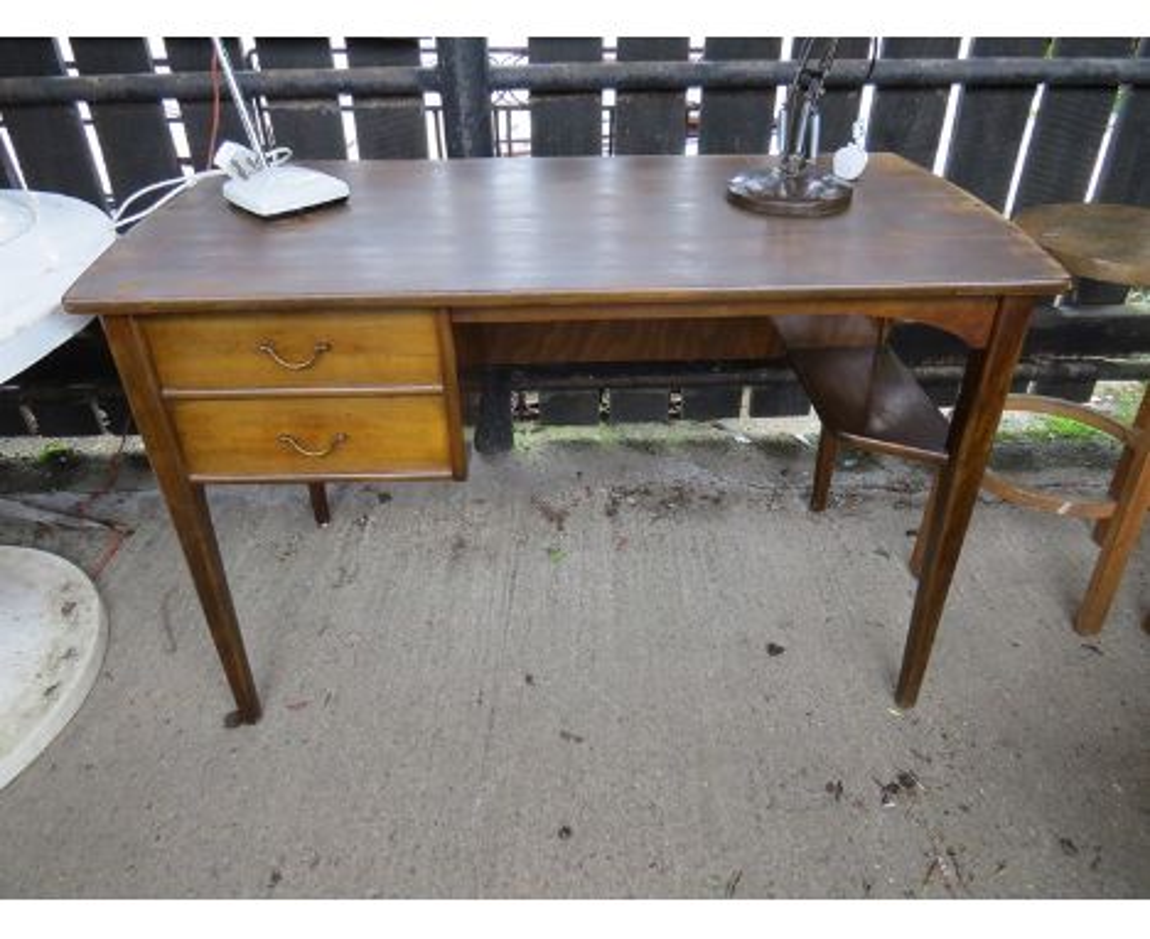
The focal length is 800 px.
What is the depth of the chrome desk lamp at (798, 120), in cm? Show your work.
Opposite edges: (809, 38), (809, 218)
Actual span: about 31.3 cm
Apparent span = 218 - 38 = 180 px
Depth = focal length * actual span / apparent span = 800 * 31.3 / 180 = 139.1 cm
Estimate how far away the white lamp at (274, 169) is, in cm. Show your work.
Opposite edges: (212, 38), (349, 195)
Actual span: about 36.1 cm
Apparent span = sqrt((349 - 212)^2 + (195 - 38)^2) = 208 px
Depth = focal length * actual span / apparent span = 800 * 36.1 / 208 = 138.8 cm
